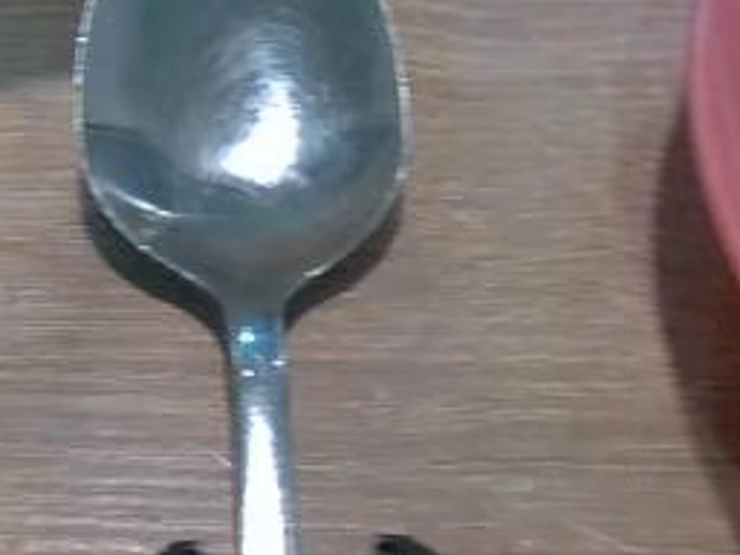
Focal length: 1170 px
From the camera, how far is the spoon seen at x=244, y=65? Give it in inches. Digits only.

5.0

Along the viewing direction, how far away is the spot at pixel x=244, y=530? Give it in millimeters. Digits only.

102

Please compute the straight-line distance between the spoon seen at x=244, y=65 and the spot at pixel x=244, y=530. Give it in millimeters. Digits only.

52

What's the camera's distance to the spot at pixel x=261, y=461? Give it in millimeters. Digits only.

111

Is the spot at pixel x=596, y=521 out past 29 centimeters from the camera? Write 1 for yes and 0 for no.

0

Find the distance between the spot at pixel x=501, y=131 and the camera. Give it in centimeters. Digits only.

14.8

